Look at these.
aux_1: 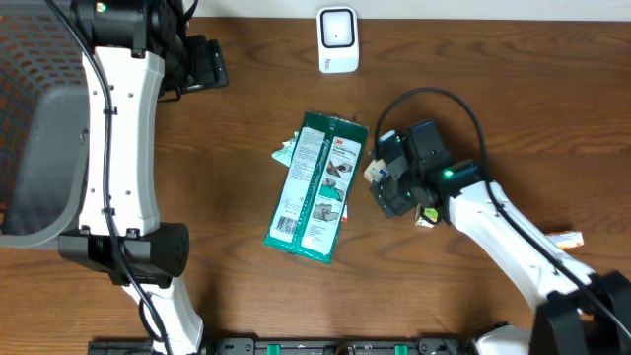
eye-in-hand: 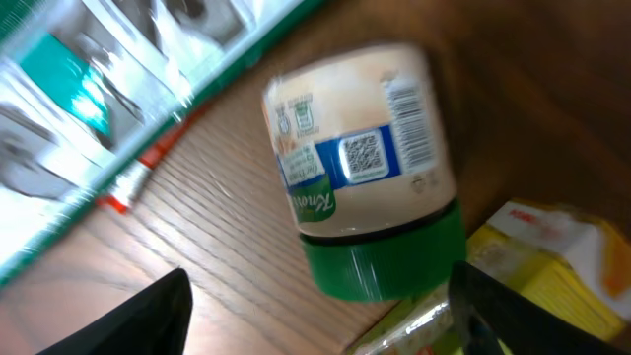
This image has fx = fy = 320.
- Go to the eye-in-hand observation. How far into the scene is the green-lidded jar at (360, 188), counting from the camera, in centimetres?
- 10.3 centimetres.
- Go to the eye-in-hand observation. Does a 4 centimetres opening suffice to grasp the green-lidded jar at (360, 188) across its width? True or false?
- False.
